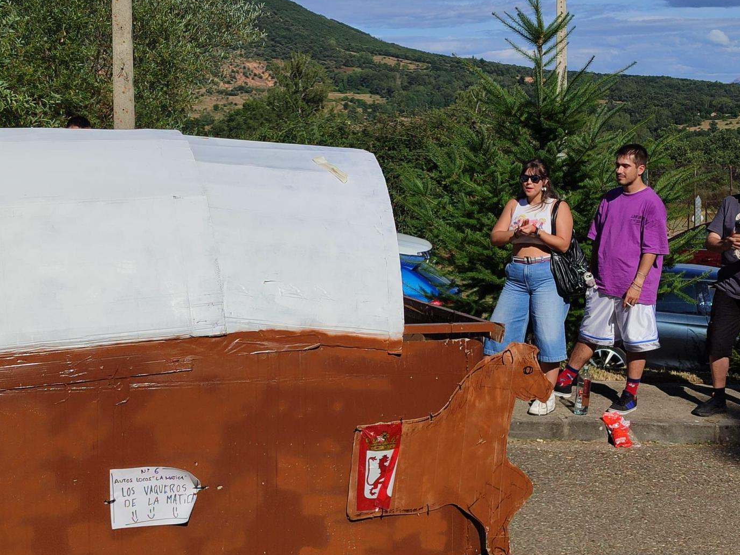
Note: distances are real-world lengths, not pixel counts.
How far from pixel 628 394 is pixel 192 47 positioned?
585 inches

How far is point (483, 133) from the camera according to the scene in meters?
7.89

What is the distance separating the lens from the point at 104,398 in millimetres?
2992

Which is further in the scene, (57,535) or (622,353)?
(622,353)

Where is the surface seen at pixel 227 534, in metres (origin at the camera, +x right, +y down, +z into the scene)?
(-0.52, 0.94, 3.21)

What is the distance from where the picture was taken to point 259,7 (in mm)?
24092

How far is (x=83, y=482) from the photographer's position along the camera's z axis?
3.01 metres

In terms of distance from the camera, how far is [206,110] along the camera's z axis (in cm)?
6103

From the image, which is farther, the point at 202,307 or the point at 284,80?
the point at 284,80

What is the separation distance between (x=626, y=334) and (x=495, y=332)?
261 centimetres

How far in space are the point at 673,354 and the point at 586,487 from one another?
3732 mm

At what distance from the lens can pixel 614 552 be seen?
4339 millimetres

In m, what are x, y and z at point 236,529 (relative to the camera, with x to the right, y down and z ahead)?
(-0.49, 0.92, 3.21)

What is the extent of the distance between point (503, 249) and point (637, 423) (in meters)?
2.03

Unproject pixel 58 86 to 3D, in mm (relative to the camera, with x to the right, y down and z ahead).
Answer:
(-5462, -3352, 15350)

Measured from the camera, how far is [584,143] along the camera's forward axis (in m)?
7.46

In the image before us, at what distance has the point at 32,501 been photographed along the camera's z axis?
9.71ft

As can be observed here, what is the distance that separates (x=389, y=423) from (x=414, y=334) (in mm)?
428

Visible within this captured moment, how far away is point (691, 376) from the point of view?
8.03 meters

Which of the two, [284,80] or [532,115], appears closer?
[532,115]

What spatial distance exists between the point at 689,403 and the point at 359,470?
4.11m

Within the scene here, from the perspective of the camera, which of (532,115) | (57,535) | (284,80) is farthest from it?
(284,80)

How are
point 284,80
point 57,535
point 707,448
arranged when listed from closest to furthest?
point 57,535
point 707,448
point 284,80
